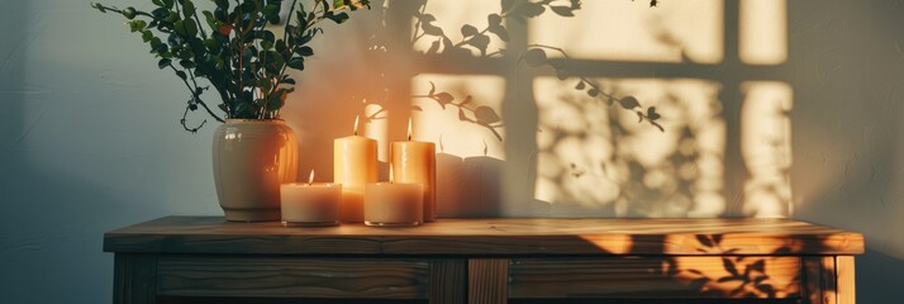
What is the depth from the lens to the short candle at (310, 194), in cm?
131.0
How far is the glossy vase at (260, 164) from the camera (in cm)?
138.1
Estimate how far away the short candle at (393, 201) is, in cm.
132.5
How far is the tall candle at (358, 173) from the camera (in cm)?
142.6
